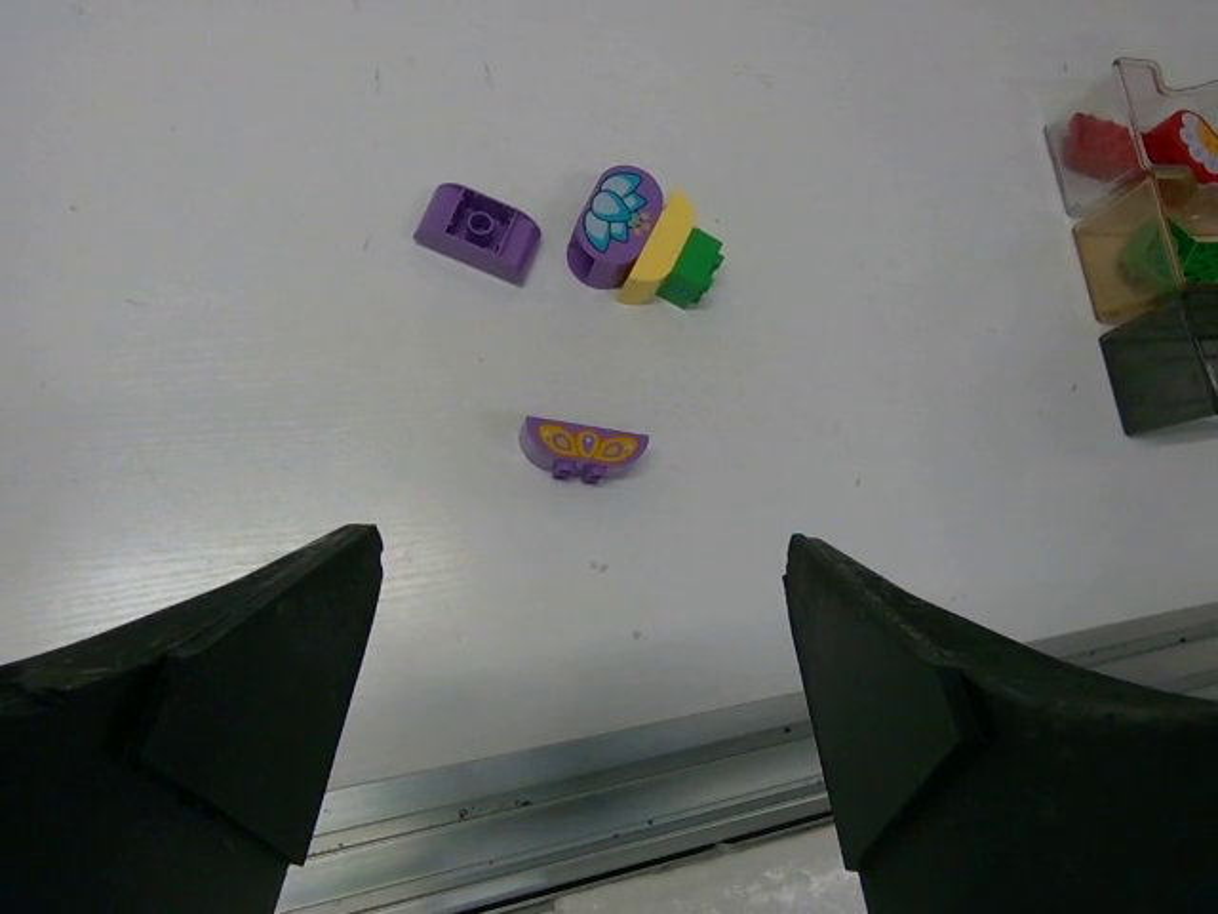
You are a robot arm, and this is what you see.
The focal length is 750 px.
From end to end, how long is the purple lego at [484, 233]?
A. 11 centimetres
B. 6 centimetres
B
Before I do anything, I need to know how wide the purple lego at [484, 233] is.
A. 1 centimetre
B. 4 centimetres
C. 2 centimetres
B
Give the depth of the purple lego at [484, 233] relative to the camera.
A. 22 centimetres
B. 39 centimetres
B
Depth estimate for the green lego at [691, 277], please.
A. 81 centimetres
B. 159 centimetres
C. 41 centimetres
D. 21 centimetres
C
